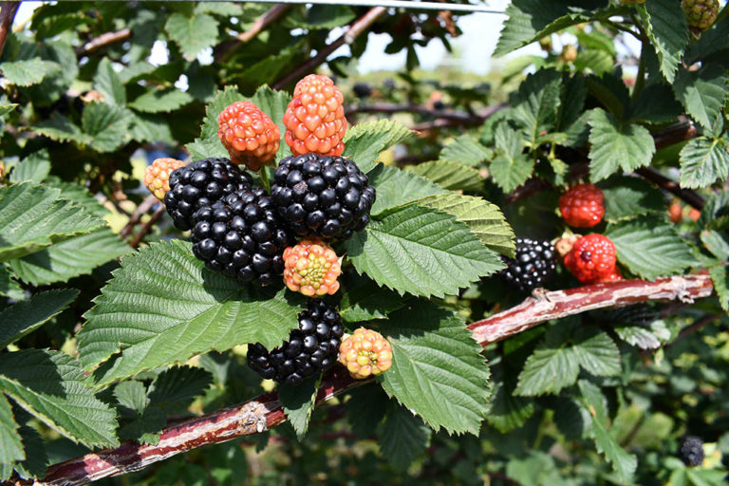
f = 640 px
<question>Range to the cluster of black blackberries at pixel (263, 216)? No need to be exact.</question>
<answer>It's about 17 cm away.</answer>
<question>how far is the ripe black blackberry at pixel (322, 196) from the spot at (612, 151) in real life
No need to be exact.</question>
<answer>Straight line: 13 cm.</answer>
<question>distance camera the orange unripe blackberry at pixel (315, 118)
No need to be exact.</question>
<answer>Depth: 17 cm.</answer>
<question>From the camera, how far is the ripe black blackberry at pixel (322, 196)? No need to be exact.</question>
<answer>16 cm from the camera.</answer>
